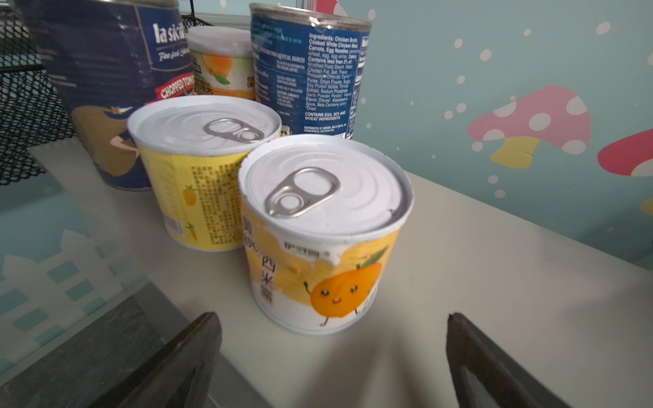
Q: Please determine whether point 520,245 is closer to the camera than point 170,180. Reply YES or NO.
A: NO
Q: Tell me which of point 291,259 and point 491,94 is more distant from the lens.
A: point 491,94
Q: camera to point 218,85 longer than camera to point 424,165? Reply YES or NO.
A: NO
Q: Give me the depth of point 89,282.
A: around 417 millimetres
